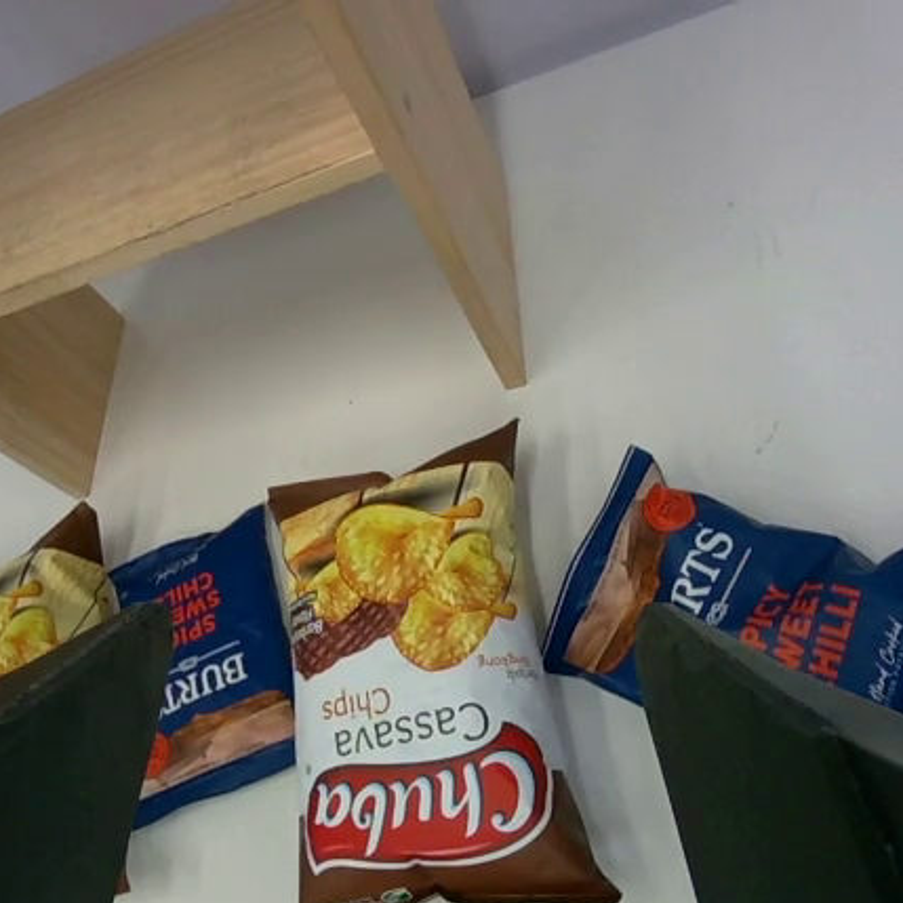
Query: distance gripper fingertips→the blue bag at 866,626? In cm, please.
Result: 32.7 centimetres
